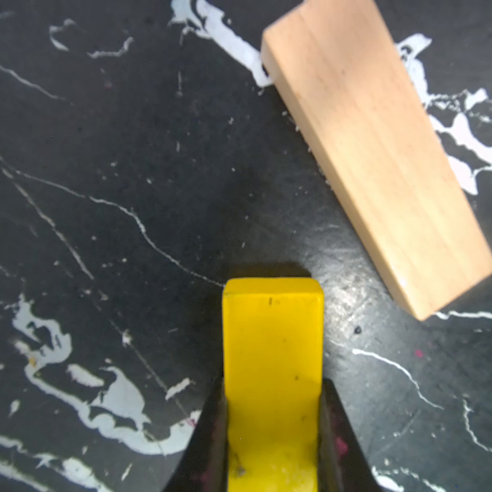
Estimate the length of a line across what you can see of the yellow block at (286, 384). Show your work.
Actual size ≈ 2.8 cm
Opposite edges: (224, 384), (320, 384)
Apparent size = 320 - 224 = 96 px
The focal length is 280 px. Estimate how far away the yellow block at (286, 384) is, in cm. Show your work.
Distance = focal length * actual size / apparent size = 280 * 2.8 / 96 = 8.2 cm
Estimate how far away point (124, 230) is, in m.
0.087
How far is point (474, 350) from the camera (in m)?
0.105
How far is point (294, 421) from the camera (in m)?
0.083
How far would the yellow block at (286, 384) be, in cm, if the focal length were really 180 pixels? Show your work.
Distance = focal length * actual size / apparent size = 180 * 2.8 / 96 = 5.2 cm
